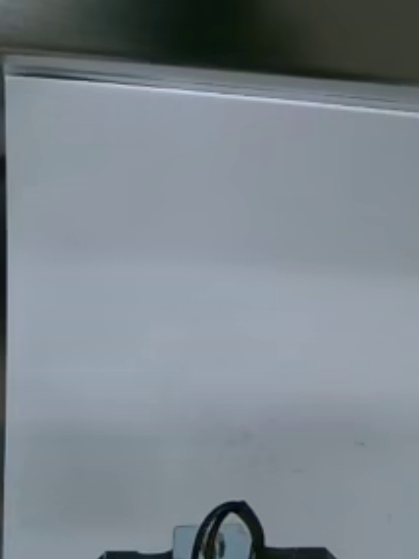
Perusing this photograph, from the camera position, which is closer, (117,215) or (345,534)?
(117,215)

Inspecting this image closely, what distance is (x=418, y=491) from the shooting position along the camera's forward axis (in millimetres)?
137

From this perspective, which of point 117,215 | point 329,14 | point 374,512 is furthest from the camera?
point 374,512

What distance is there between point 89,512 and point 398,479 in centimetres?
5.3

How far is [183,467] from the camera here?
13.1 cm

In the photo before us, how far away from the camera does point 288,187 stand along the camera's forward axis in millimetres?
110

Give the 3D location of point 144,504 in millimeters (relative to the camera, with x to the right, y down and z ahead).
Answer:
(-11, 38, 134)

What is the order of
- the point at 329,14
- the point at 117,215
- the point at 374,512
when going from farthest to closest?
the point at 374,512 → the point at 117,215 → the point at 329,14

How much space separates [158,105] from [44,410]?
53 mm

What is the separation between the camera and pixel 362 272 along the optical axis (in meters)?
0.117

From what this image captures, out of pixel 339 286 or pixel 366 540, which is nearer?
pixel 339 286

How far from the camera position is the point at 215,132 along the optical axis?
0.346 feet

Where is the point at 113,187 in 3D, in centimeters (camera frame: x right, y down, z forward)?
(-1.4, -1.3, 10.8)

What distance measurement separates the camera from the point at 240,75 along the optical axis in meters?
0.079

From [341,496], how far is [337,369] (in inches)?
1.03

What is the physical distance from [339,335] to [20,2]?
0.072 metres

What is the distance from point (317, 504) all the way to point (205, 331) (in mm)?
40

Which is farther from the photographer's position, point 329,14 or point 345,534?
point 345,534

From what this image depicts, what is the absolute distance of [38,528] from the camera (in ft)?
0.444

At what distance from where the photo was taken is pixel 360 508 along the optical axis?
0.138 meters

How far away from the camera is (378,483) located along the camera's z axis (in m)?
0.136

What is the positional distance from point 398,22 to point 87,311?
6.4cm

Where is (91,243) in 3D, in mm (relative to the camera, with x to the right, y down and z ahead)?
(-17, -5, 112)
